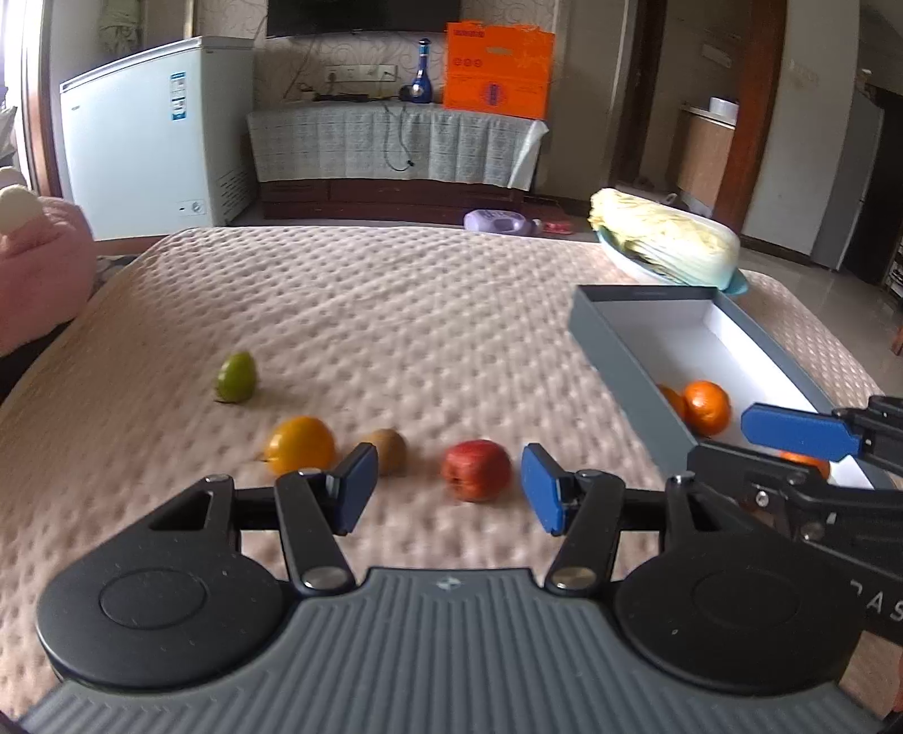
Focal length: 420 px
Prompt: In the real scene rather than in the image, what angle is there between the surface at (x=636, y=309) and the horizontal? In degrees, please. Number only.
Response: 72

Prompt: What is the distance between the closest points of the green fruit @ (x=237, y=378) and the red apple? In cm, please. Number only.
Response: 13.5

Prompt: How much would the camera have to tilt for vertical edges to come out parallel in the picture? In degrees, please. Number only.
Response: 39

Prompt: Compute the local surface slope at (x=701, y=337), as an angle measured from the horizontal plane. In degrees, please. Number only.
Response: 2

